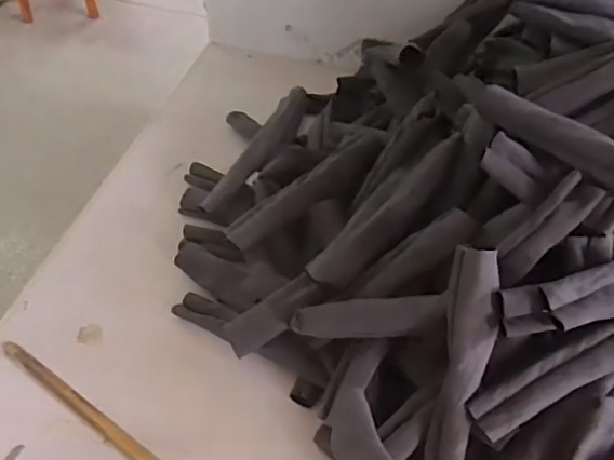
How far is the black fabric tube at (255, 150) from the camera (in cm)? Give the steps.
Opposite edges: (306, 92), (211, 213)
Real size ~ 18.1 cm
Apparent size = sqrt((306 - 211)**2 + (213 - 92)**2) = 154 px
Focal length ~ 610 px
Distance = focal length * real size / apparent size = 610 * 18.1 / 154 = 71.7 cm
